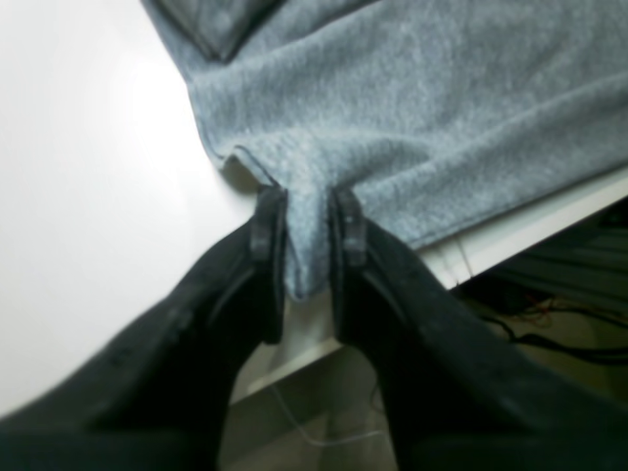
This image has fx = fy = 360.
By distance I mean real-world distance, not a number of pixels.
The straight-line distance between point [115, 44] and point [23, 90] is 4.6 cm.
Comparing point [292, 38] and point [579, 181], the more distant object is point [579, 181].
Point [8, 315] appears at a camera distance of 16.3 cm.
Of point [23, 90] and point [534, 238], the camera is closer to point [23, 90].
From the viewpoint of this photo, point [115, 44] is 16.1 cm away.
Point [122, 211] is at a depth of 16.7 cm.
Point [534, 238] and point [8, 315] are 27.1 cm apart.
